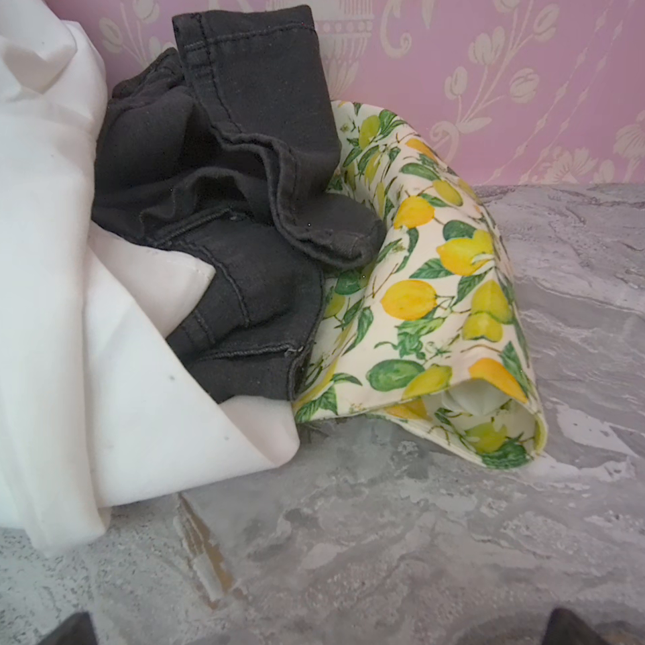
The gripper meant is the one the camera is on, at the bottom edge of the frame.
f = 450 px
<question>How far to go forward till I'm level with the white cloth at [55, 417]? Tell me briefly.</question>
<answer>7 centimetres or so.</answer>
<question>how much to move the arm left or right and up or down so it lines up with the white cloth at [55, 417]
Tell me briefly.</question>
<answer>The offset is 8 centimetres left and 1 centimetre up.</answer>
